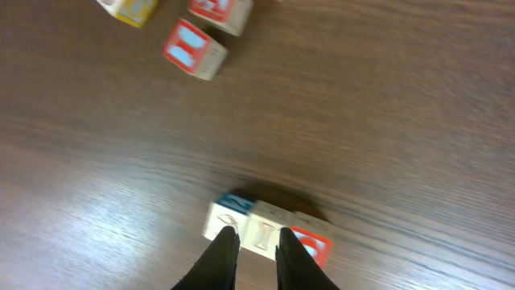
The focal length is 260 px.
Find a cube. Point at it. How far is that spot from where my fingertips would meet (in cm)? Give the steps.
Where the fingertips would meet: at (254, 240), depth ≈ 9.5 cm
Cube: at (191, 49), depth ≈ 19.2 cm
Ahead = object depth − fingertip depth = 19.2 − 9.5 = 9.7 cm
Right of the fingertips ≈ -4.6 cm
Down from the fingertips ≈ -10.4 cm
Straight-line distance = √(ahead² + right² + down²) = √(9.7² + (-4.6)² + (-10.4)²) = 14.9 cm
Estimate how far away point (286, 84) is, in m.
0.205
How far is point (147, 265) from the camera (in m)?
0.257
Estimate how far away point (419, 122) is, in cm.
18.3
